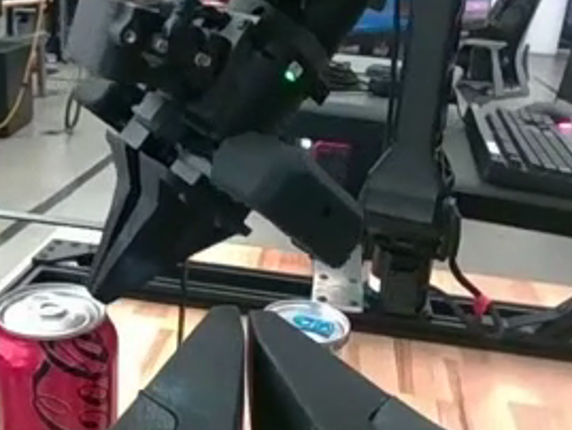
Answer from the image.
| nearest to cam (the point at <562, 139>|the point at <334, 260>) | the point at <334, 260> |
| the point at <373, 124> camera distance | 99.7cm |
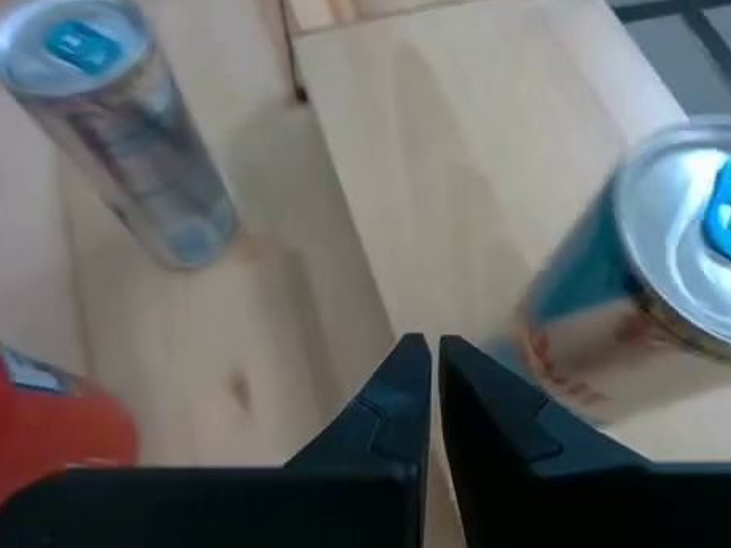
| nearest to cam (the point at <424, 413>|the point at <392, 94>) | the point at <424, 413> |
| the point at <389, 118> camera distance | 27.7cm |
